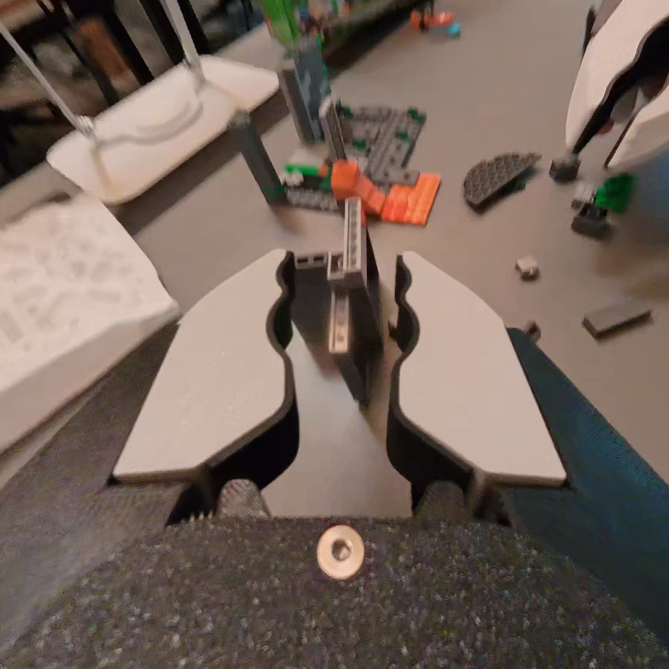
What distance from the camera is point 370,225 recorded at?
270mm

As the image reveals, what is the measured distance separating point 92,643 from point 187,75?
0.538 meters

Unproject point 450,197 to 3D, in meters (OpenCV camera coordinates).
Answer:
(0.084, -0.101, 0.266)

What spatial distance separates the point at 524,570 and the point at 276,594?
3.0cm

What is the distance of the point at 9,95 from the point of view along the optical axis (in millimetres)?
2313

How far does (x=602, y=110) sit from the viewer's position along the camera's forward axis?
6.39 inches

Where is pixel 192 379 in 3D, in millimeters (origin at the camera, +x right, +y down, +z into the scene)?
(-28, 8, 80)

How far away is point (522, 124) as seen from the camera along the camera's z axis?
0.934 feet

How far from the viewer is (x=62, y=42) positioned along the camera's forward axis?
256.7 cm

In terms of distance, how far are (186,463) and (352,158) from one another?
0.935 ft

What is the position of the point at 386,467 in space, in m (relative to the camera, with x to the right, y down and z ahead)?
(0.026, 0.061, 0.196)

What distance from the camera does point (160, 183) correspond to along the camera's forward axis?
34.7 cm

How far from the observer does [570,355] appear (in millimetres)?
199

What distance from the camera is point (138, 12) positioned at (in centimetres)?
257.3

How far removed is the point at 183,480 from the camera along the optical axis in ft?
0.215

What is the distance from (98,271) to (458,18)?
44.8cm
